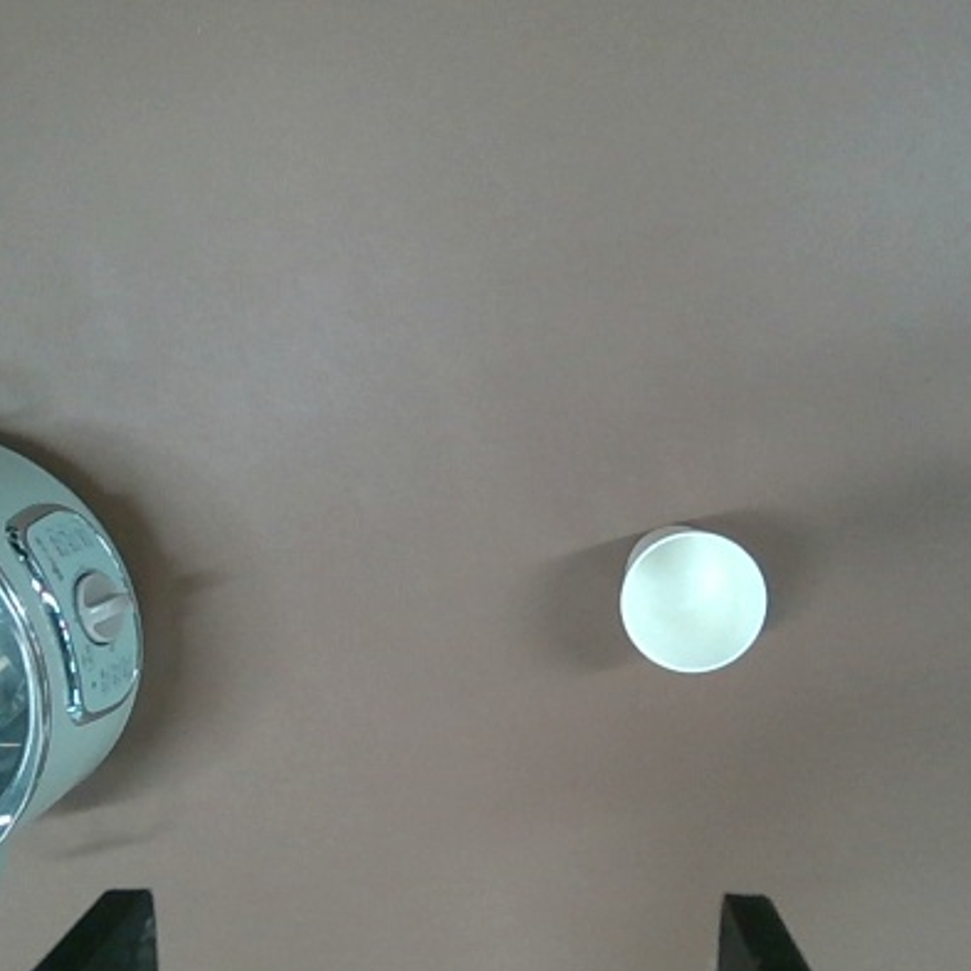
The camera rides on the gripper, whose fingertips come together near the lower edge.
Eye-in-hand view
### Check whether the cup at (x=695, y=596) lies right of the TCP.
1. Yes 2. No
1

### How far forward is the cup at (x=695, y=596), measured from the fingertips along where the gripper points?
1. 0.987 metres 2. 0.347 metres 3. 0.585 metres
2

